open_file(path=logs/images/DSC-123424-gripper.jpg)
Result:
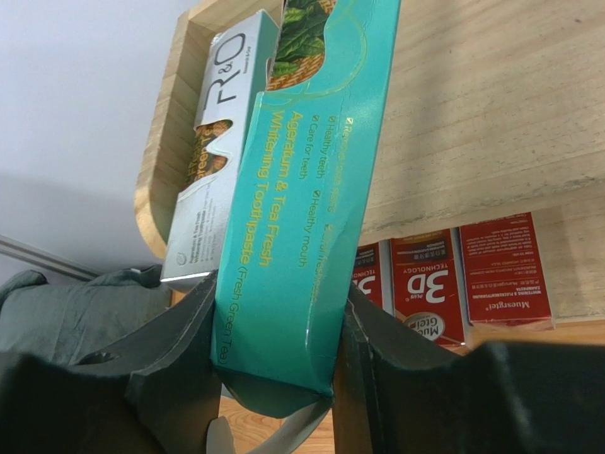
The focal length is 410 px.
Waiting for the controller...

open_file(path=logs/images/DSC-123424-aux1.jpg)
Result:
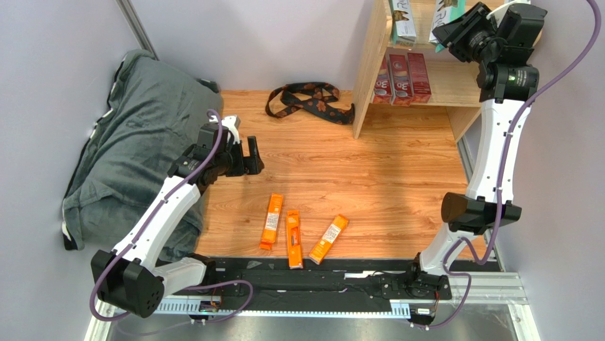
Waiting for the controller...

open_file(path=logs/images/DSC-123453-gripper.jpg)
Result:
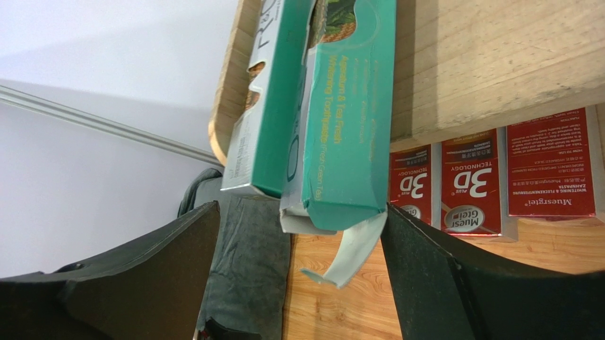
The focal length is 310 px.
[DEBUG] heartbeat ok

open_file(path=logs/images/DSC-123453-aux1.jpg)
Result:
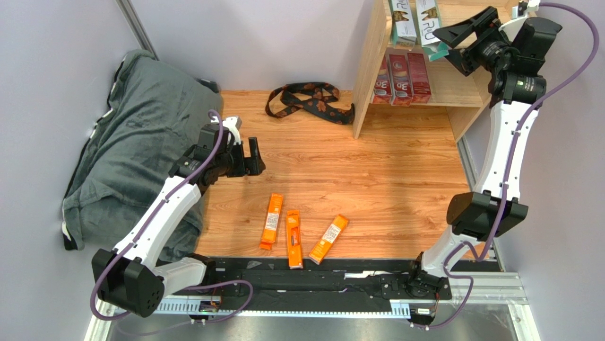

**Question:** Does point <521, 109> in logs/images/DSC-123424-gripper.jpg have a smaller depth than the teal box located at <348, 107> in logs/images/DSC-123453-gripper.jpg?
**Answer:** no

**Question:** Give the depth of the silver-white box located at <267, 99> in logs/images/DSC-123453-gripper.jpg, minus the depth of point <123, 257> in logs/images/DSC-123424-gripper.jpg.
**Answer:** -70.1 centimetres

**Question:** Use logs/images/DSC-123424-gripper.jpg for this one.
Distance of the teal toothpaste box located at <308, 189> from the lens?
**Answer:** 10.9 centimetres

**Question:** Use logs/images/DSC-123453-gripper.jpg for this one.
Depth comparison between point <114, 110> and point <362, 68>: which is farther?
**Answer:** point <114, 110>

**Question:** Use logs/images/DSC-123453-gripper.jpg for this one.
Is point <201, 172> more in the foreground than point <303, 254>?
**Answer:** no

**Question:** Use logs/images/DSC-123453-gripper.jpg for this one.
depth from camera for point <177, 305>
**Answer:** 9.9 centimetres

